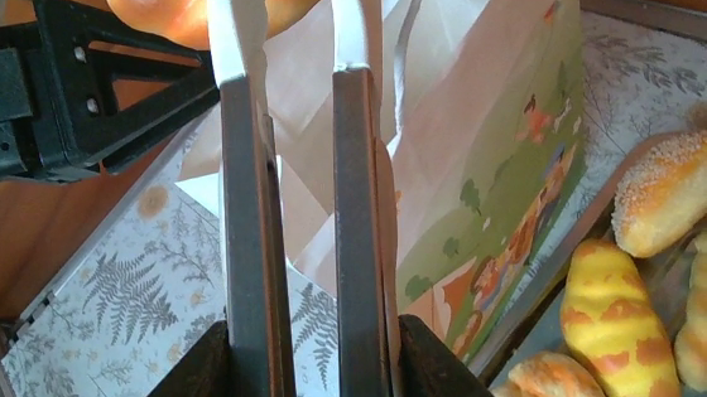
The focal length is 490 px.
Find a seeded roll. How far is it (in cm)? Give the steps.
Position in the image: (664, 192)
Endpoints: (659, 141), (659, 251)
Apparent size = 251 - 141 = 110 px
Actual size ≈ 7.8 cm
Distance = focal length × actual size / apparent size = 490 × 7.8 / 110 = 34.7 cm
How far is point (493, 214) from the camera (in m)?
0.280
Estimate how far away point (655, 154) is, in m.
0.344
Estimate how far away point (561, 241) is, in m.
0.394
